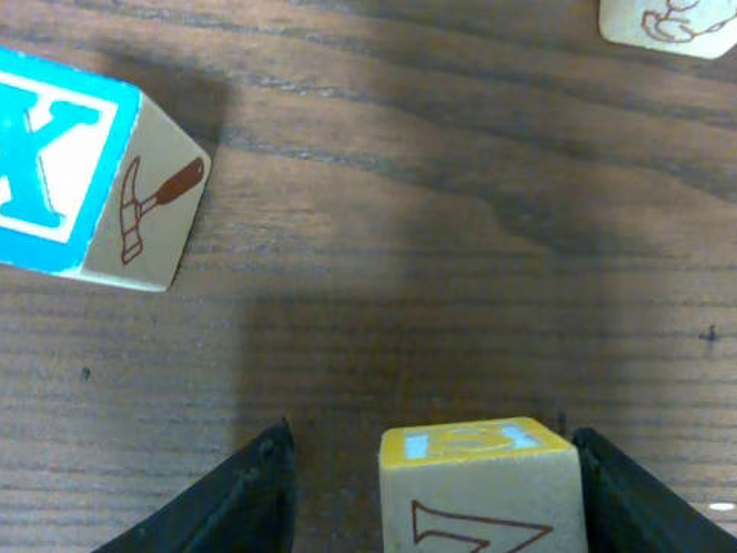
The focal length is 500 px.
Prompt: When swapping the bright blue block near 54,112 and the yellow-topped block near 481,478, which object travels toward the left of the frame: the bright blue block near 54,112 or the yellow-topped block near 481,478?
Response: the yellow-topped block

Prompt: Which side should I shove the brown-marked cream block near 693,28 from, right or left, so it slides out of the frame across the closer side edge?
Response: left

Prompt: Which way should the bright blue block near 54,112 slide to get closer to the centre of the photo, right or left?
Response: right

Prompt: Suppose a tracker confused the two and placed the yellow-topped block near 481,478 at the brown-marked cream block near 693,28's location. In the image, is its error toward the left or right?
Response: right

